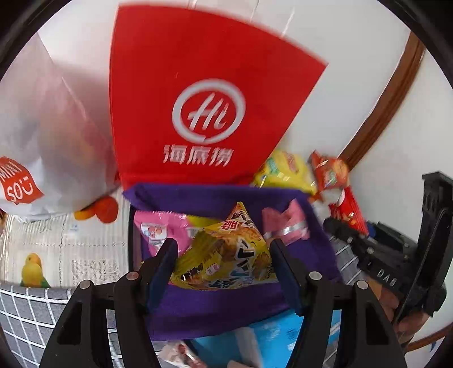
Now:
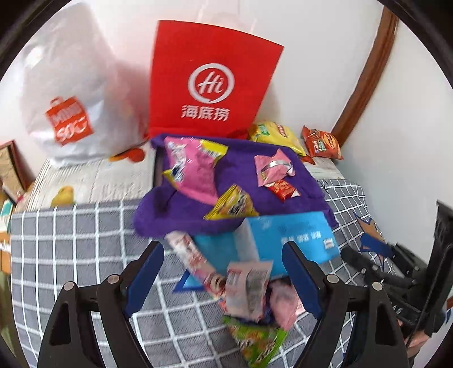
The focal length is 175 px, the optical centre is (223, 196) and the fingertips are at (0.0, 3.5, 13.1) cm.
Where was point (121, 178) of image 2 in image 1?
[91, 252]
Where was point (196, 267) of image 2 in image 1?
out of view
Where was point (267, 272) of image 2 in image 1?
out of view
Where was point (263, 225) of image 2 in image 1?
[271, 335]
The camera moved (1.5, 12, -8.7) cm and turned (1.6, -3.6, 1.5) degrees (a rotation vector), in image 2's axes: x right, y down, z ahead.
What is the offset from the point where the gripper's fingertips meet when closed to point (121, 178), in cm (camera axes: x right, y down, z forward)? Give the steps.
In image 1: (91, 252)
Lens distortion: too large to triangulate
Depth by eye ≈ 28.1 cm
Right of the camera ≈ -18.7 cm
Down from the camera ≈ -3.3 cm
From the fingertips = (right, down, depth) - fingertips = (-18.7, -3.3, 28.1) - (0.0, 3.5, 13.1) = (-18.7, -6.8, 15.0) cm
Between the fingers? no
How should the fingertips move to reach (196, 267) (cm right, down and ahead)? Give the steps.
In image 1: out of view, so can't triangulate
Depth by eye ≈ 20.1 cm
Right of the camera ≈ -3.3 cm
Down from the camera ≈ 8.8 cm
From the fingertips = (right, down, depth) - fingertips = (-3.3, 8.8, 20.1) - (0.0, 3.5, 13.1) = (-3.3, 5.3, 7.0) cm
Between the fingers? no
